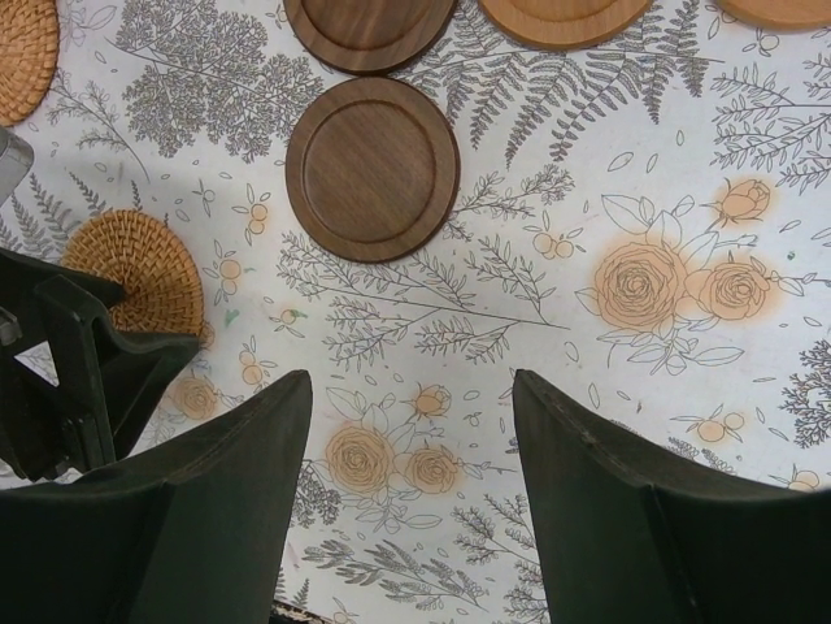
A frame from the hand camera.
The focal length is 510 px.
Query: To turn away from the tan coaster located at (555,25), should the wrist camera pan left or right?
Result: left
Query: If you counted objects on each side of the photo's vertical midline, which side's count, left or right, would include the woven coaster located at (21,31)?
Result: left
